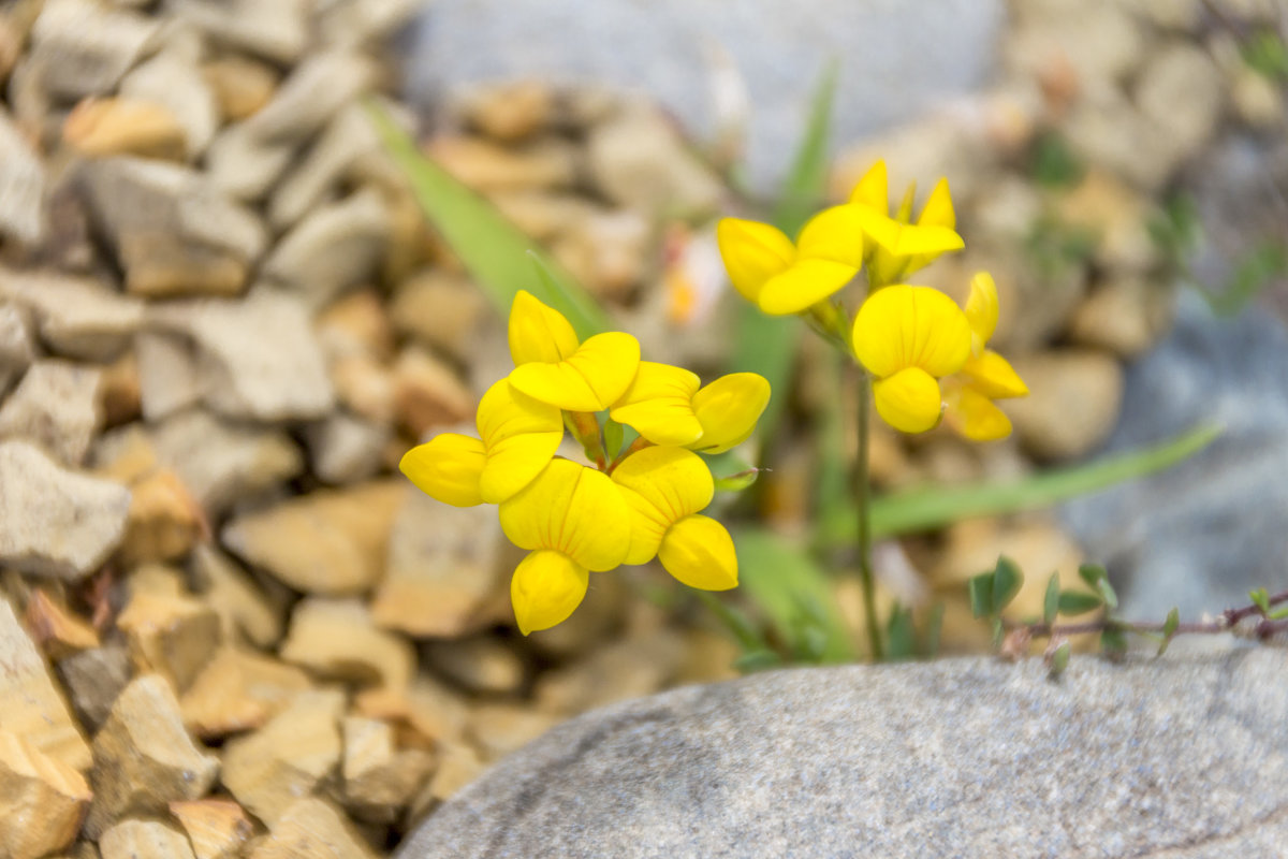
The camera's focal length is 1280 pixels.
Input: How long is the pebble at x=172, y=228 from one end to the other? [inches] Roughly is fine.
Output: 1 in.
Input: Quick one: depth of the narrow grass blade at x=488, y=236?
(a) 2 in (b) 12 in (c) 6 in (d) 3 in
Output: (c)
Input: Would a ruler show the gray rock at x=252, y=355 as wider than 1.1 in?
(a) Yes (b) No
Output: (b)
